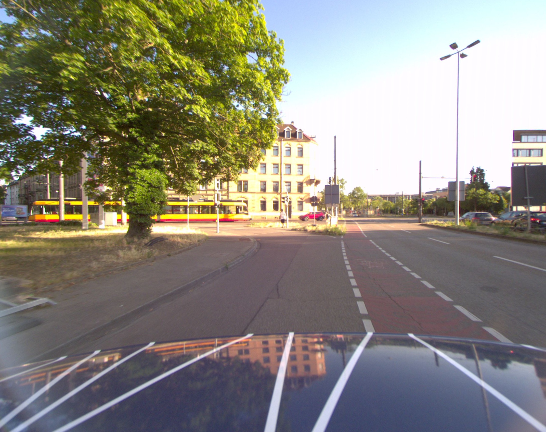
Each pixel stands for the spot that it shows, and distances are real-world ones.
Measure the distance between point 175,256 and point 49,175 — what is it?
9961 mm

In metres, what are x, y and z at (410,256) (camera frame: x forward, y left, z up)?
(8.16, -5.09, -1.48)

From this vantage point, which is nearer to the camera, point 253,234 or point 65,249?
point 65,249

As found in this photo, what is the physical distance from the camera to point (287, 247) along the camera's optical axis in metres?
11.3

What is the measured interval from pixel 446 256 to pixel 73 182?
8144cm

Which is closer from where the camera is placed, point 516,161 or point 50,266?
point 50,266

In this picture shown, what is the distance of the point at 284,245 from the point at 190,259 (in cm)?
530

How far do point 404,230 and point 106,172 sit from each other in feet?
69.3

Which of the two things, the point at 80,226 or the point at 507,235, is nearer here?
the point at 507,235

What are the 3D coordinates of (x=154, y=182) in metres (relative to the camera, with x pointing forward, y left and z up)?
(9.22, 4.40, 1.26)

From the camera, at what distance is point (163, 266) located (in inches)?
278

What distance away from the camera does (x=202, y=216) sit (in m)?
34.8

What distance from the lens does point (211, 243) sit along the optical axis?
39.8ft

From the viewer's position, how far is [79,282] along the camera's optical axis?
5.32 metres

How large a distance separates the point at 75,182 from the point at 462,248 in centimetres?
7953

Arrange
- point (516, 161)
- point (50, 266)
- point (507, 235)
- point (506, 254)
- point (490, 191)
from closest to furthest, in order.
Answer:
point (50, 266) < point (506, 254) < point (507, 235) < point (516, 161) < point (490, 191)

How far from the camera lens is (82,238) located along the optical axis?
1247 centimetres

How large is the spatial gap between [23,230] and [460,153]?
1262 inches

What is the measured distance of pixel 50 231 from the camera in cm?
1669

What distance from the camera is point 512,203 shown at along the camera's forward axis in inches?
416

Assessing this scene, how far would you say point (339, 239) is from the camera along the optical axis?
1407 centimetres

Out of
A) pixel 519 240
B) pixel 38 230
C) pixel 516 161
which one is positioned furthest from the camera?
pixel 516 161

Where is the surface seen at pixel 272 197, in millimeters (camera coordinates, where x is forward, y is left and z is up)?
(43810, -266, 3416)
